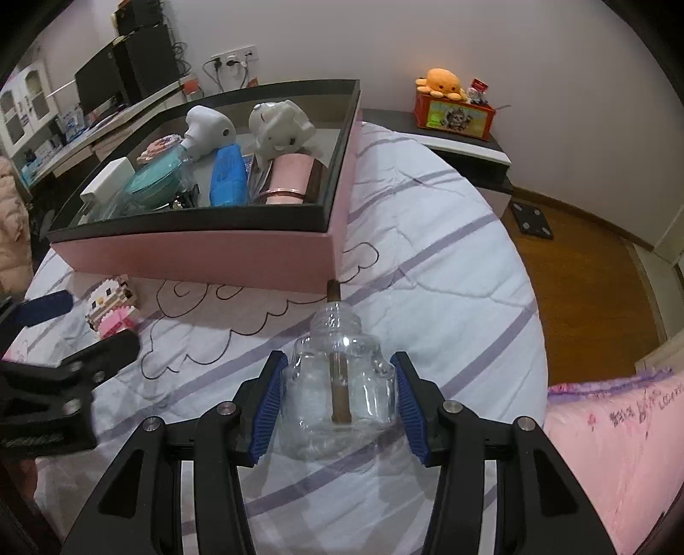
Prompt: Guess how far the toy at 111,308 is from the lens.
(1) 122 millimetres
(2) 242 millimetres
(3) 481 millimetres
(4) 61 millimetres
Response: 1

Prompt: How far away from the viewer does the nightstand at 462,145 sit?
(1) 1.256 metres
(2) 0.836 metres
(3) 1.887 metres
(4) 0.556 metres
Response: 2

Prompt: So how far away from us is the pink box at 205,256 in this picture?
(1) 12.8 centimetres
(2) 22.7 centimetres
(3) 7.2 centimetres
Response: 1

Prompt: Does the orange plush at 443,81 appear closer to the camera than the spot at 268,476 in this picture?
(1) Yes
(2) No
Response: 2

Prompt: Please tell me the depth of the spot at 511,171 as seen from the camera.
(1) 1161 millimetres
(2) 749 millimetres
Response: 1

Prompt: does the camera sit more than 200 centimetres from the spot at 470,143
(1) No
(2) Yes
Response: 1

